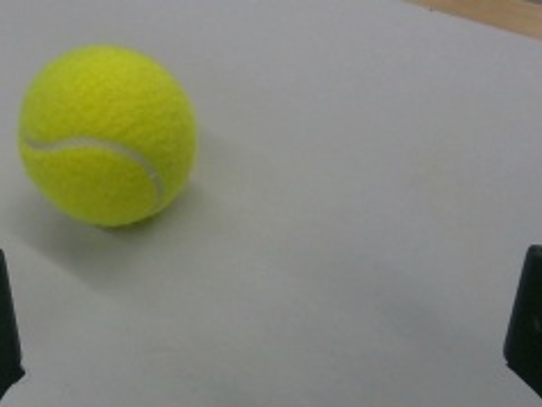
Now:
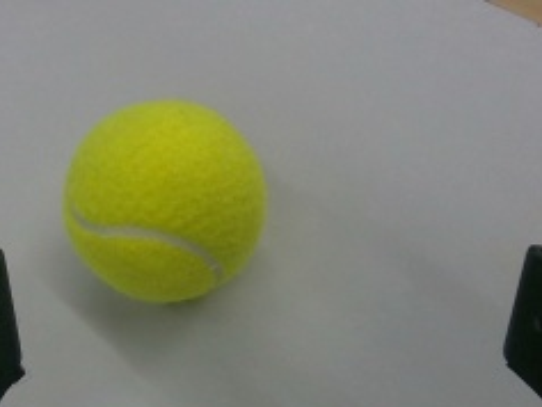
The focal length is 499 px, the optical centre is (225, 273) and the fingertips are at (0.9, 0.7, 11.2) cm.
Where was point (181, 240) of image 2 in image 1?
[120, 146]
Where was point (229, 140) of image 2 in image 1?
[157, 70]
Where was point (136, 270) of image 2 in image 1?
[83, 179]
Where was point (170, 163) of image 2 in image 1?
[105, 81]
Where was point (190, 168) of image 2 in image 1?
[124, 84]
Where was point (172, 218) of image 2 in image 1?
[110, 126]
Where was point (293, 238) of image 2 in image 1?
[230, 179]
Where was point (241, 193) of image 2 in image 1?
[170, 109]
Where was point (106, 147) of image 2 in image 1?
[50, 77]
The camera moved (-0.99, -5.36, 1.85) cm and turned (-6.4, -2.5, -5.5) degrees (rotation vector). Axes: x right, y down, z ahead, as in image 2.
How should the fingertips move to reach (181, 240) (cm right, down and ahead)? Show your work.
Same point in image 1: (120, 146)
Lens distortion: small
Without the rotation = (120, 146) rotated by (6.4, 2.5, 5.5) degrees = (155, 77)
Parallax in y = 77 - 240 = -163 px
Pixels from centre = 77 - 273 = -196 px
Depth = (focal length * move down - pixels from centre * move ahead) / parallax = (499 * (-5.36) - (-196) * 1.85) / (-163) = (-2674.64 - (-362.6)) / (-163) = -2312.04 / (-163) = 14.2 cm
Right of the camera = (x - centre x) * depth / focal length = (181 - 225) * 14.2 / 499 = -1.3 cm
Down from the camera = (y - centre y) * depth / focal length = (240 - 273) * 14.2 / 499 = -0.9 cm
From the fingertips = (right, down, depth) - fingertips = (-1.3, -0.9, 14.2) - (0.9, 0.7, 11.2) = (-2.2, -1.6, 3.0) cm
Would closing now pinch that exact spot? no
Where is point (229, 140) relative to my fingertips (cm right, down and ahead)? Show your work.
Same point in image 1: (157, 70)
Lens distortion: small
Without the rotation = (157, 70) rotated by (6.4, 2.5, 5.5) degrees = (199, -2)
Parallax in y = -2 - 140 = -142 px
Pixels from centre = -2 - 273 = -275 px
Depth = (focal length * move down - pixels from centre * move ahead) / parallax = (499 * (-5.36) - (-275) * 1.85) / (-142) = (-2674.64 - (-508.75)) / (-142) = -2165.89 / (-142) = 15.3 cm
Right of the camera = (x - centre x) * depth / focal length = (229 - 225) * 15.3 / 499 = 0.1 cm
Down from the camera = (y - centre y) * depth / focal length = (140 - 273) * 15.3 / 499 = -4.1 cm
From the fingertips = (right, down, depth) - fingertips = (0.1, -4.1, 15.3) - (0.9, 0.7, 11.2) = (-0.8, -4.8, 4.1) cm
Would closing now pinch that exact spot? no
